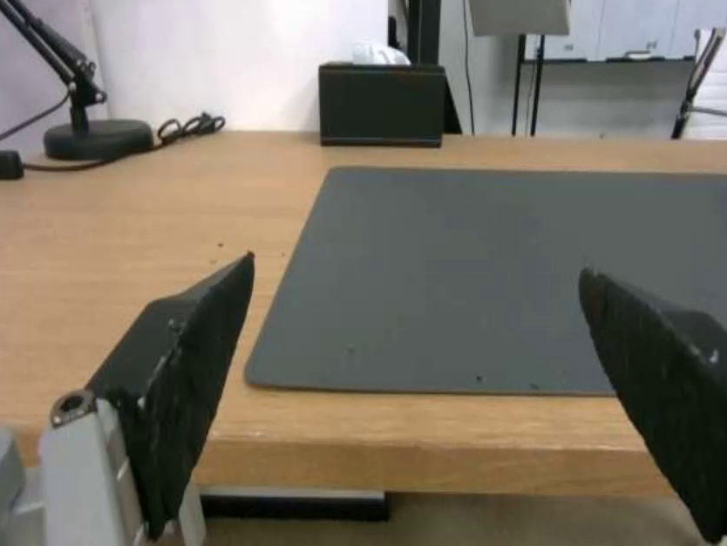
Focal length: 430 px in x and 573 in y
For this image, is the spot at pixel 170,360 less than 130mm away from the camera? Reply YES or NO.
YES
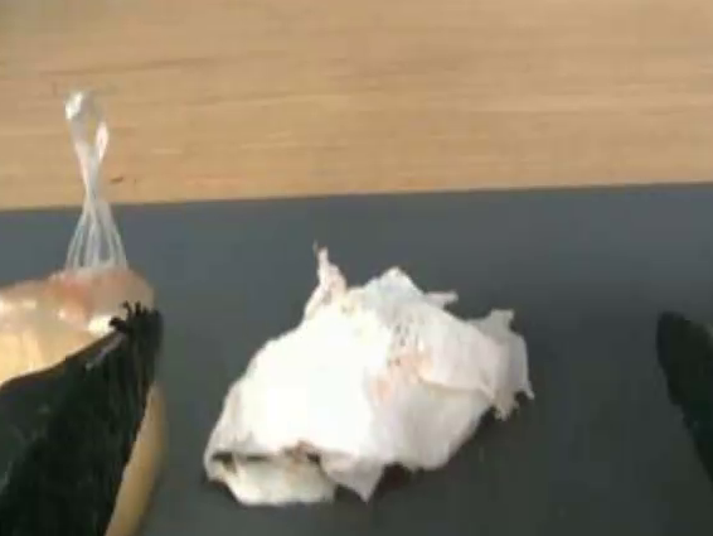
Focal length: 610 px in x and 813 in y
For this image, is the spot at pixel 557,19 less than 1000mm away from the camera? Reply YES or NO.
YES
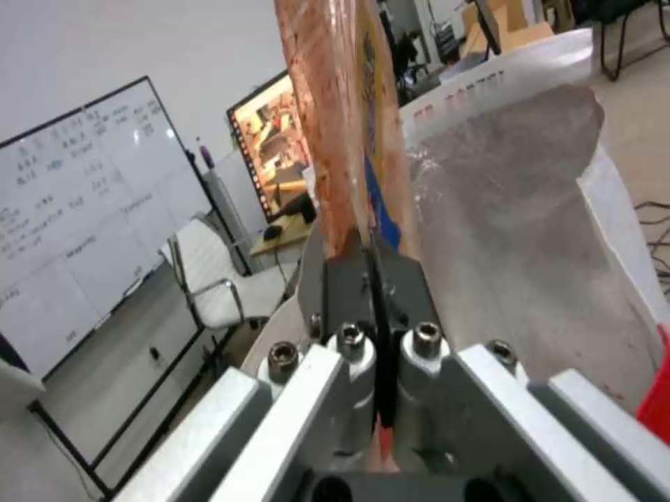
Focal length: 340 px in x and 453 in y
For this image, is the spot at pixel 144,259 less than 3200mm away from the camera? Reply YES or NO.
YES
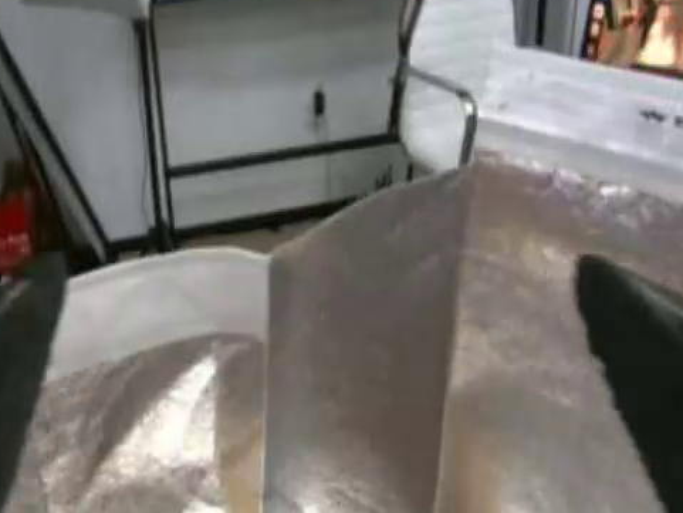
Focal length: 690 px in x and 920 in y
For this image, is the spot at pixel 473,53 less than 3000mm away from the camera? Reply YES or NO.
YES
